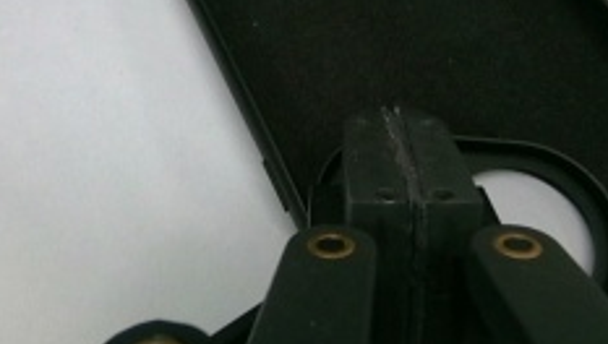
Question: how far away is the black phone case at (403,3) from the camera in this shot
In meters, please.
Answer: Close to 0.126 m.

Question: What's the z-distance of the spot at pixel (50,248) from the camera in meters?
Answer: Around 0.114 m.

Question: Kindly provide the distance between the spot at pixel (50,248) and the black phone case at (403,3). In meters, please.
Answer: Estimated: 0.090 m.

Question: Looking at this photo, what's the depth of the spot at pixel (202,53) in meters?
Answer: The spot at pixel (202,53) sits about 0.127 m away.

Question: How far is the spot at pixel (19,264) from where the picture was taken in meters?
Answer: Close to 0.113 m.

